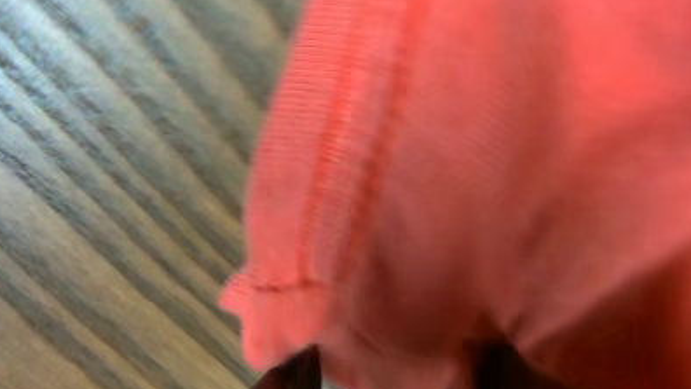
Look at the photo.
sensor-to-pixel (409, 53) distance: 80 mm
sensor-to-pixel (545, 143) distance: 84 mm
sensor-to-pixel (117, 354) distance: 106 mm
